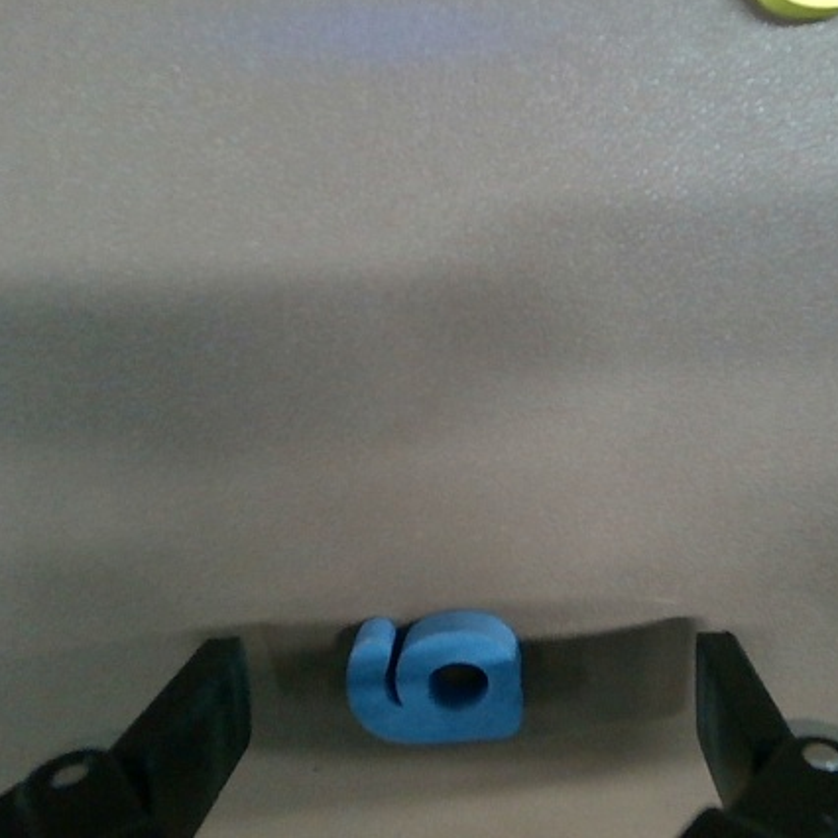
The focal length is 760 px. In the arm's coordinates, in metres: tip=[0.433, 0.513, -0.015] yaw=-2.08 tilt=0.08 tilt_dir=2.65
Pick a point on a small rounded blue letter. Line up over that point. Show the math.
Small rounded blue letter: pixel (437, 683)
Going straight down, the gripper lands at: (473, 646)
Error right in the image ≈ -0.006 m
Error up in the image ≈ 0.002 m
Image right, in the arm's axes = (cos(yaw), sin(yaw)) = (cos(-2.08), sin(-2.08)) = (-0.487, -0.873)
Image up, in the arm's axes = (-sin(yaw), cos(yaw)) = (0.873, -0.487)
Move = error right * image right + error up * image up = -0.006 * (-0.487, -0.873) + 0.002 * (0.873, -0.487) = (0.005, 0.004) m
New position = tip + move = (0.433, 0.513) + (0.005, 0.004) = (0.438, 0.517) m
Distance to move = sqrt(0.005^2 + 0.004^2) = 0.006 m
Lined up to begin with (within 0.02 m)? 0.006 < 0.02, so yes
